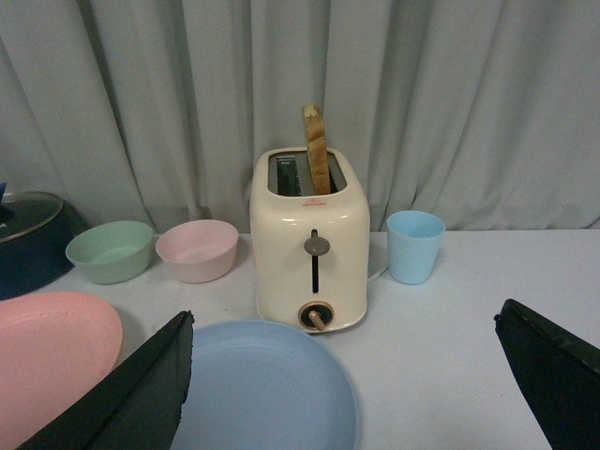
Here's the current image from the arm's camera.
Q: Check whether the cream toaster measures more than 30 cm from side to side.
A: No
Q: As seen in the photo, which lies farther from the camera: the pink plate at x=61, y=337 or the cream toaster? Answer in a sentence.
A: My answer is the pink plate.
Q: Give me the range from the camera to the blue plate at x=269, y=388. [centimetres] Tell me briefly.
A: Looks like 37.4 cm.
